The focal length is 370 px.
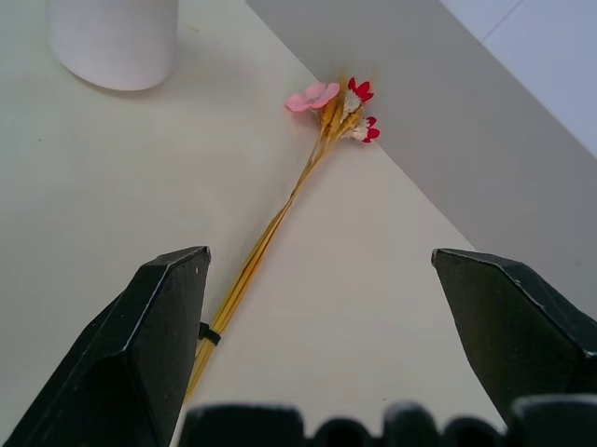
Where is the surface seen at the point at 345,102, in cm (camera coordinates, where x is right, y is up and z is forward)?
(5.2, 12.0, 36.6)

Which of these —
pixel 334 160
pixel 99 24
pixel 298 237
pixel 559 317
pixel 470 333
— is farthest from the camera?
pixel 334 160

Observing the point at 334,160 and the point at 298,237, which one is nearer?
the point at 298,237

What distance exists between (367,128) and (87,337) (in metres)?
0.358

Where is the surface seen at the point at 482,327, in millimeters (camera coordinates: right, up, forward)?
(41, -23, 80)

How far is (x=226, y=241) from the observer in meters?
0.252

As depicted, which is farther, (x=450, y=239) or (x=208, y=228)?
(x=450, y=239)

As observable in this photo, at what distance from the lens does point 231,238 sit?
0.837 feet

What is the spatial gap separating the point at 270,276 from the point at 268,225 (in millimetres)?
39

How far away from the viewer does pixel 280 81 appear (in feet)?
1.193

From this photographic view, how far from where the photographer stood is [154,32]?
0.229m

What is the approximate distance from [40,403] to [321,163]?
300 mm

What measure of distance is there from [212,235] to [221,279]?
0.032 m

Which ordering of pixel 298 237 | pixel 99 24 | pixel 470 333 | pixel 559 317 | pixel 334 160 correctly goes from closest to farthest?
pixel 559 317, pixel 470 333, pixel 99 24, pixel 298 237, pixel 334 160

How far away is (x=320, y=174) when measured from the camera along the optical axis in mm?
329

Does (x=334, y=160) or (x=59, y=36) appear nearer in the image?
(x=59, y=36)

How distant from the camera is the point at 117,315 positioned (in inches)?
2.52

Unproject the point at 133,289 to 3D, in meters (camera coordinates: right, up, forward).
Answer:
(-0.030, -0.013, 0.069)

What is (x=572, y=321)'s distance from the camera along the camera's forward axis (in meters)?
0.062

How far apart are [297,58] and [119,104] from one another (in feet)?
0.678

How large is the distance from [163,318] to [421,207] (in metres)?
0.355

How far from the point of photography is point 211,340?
8.60 inches

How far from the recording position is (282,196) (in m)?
0.294
